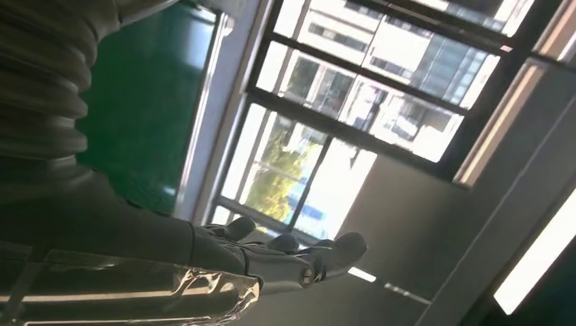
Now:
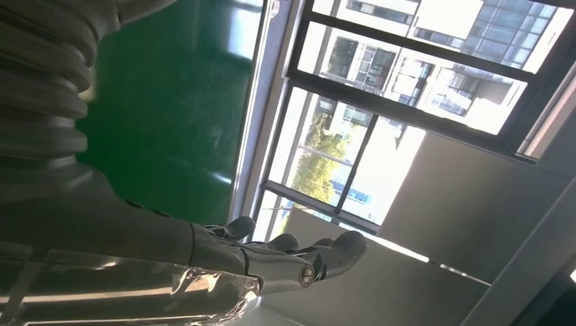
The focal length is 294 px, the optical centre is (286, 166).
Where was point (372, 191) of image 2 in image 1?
[326, 209]
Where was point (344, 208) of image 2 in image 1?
[296, 226]
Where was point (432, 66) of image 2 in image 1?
[385, 93]
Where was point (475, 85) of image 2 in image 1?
[422, 113]
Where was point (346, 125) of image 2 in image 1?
[304, 143]
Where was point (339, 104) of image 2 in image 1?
[298, 122]
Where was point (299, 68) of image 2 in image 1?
[258, 85]
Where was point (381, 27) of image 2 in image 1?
[340, 53]
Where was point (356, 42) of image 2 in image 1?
[318, 64]
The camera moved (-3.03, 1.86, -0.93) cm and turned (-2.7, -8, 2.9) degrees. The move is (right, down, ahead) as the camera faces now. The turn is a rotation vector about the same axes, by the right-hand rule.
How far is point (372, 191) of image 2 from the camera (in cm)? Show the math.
Match in image 1: (326, 209)
Lens distortion: small
Without the rotation = (326, 209) rotated by (2.7, 8, -2.9) degrees = (370, 193)
Disparity in x = 370 − 372 = -2 px, too small to triangulate
Estimated depth ≈ 245.2 cm
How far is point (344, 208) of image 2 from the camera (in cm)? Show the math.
Match in image 1: (296, 226)
Lens distortion: small
Without the rotation = (296, 226) rotated by (2.7, 8, -2.9) degrees = (340, 211)
Disparity in x = 340 − 344 = -4 px, too small to triangulate
Estimated depth ≈ 259.8 cm
